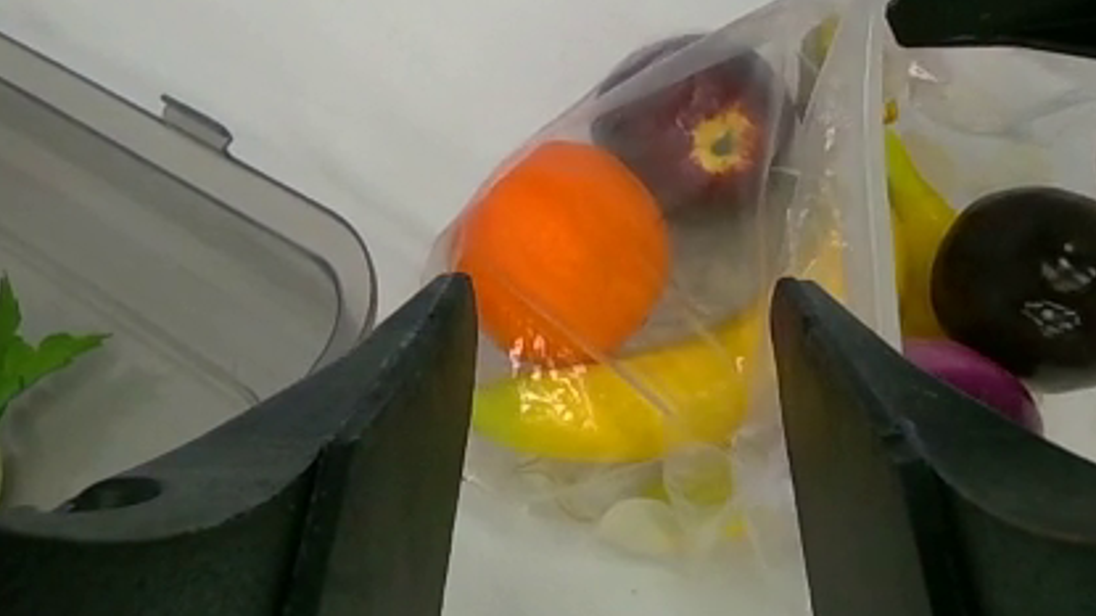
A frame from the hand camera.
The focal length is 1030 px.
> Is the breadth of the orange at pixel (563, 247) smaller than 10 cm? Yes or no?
Yes
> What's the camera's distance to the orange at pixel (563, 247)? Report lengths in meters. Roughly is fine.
Around 0.33 m
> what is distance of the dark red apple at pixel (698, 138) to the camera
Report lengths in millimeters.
Around 352 mm
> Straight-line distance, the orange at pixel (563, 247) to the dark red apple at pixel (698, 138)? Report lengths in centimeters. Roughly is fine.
Around 6 cm
